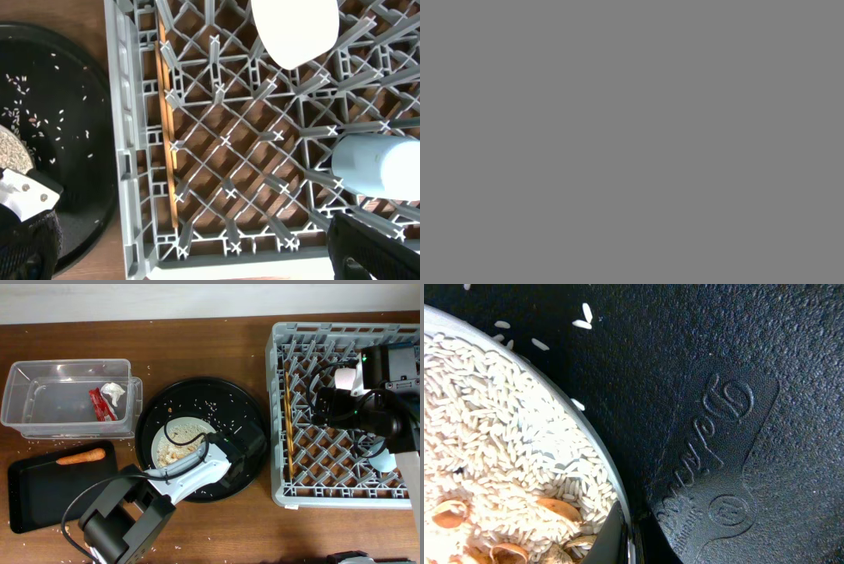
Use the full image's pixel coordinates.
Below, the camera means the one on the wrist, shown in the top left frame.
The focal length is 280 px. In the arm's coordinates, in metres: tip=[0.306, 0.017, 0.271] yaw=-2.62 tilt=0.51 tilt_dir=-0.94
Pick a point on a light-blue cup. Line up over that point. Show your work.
Light-blue cup: pixel (386, 167)
Spot straight below the gripper: (203, 167)
Error right in the picture ≈ 0.174 m
Error up in the picture ≈ 0.008 m
Picture right, in the arm's axes = (cos(yaw), sin(yaw)) = (cos(-2.62), sin(-2.62)) = (-0.867, -0.498)
Picture up, in the arm's axes = (-sin(yaw), cos(yaw)) = (0.498, -0.867)
Move = error right × picture right + error up × picture up = 0.174 × (-0.867, -0.498) + 0.008 × (0.498, -0.867) = (-0.147, -0.094) m
New position = tip + move = (0.306, 0.017) + (-0.147, -0.094) = (0.159, -0.077) m
Distance to move = √((-0.147)² + (-0.094)²) = 0.174 m
Lined up before the move (within 0.02 m)? 0.174 ≥ 0.02, so no
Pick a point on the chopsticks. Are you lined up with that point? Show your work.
Chopsticks: pixel (167, 126)
Spot straight below the gripper: (203, 167)
Error right in the picture ≈ -0.047 m
Error up in the picture ≈ 0.055 m
Picture right, in the arm's axes = (cos(yaw), sin(yaw)) = (cos(-2.62), sin(-2.62)) = (-0.867, -0.498)
Picture up, in the arm's axes = (-sin(yaw), cos(yaw)) = (0.498, -0.867)
Move = error right × picture right + error up × picture up = -0.047 × (-0.867, -0.498) + 0.055 × (0.498, -0.867) = (0.068, -0.024) m
New position = tip + move = (0.306, 0.017) + (0.068, -0.024) = (0.374, -0.007) m
Distance to move = √(0.068² + (-0.024)²) = 0.072 m
Lined up (within 0.02 m)? 0.072 ≥ 0.02, so no
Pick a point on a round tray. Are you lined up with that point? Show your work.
Round tray: pixel (38, 100)
Spot straight below the gripper: (203, 167)
Error right in the picture ≈ -0.235 m
Error up in the picture ≈ 0.092 m
Picture right, in the arm's axes = (cos(yaw), sin(yaw)) = (cos(-2.62), sin(-2.62)) = (-0.867, -0.498)
Picture up, in the arm's axes = (-sin(yaw), cos(yaw)) = (0.498, -0.867)
Move = error right × picture right + error up × picture up = -0.235 × (-0.867, -0.498) + 0.092 × (0.498, -0.867) = (0.250, 0.037) m
New position = tip + move = (0.306, 0.017) + (0.250, 0.037) = (0.556, 0.054) m
Distance to move = √(0.250² + 0.037²) = 0.253 m
Lined up (within 0.02 m)? 0.253 ≥ 0.02, so no
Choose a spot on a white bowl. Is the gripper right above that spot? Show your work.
White bowl: pixel (294, 14)
Spot straight below the gripper: (203, 167)
Error right in the picture ≈ 0.090 m
Error up in the picture ≈ 0.157 m
Picture right, in the arm's axes = (cos(yaw), sin(yaw)) = (cos(-2.62), sin(-2.62)) = (-0.867, -0.498)
Picture up, in the arm's axes = (-sin(yaw), cos(yaw)) = (0.498, -0.867)
Move = error right × picture right + error up × picture up = 0.090 × (-0.867, -0.498) + 0.157 × (0.498, -0.867) = (0.000, -0.181) m
New position = tip + move = (0.306, 0.017) + (0.000, -0.181) = (0.306, -0.164) m
Distance to move = √(0.000² + (-0.181)²) = 0.181 m
Lined up (within 0.02 m)? 0.181 ≥ 0.02, so no
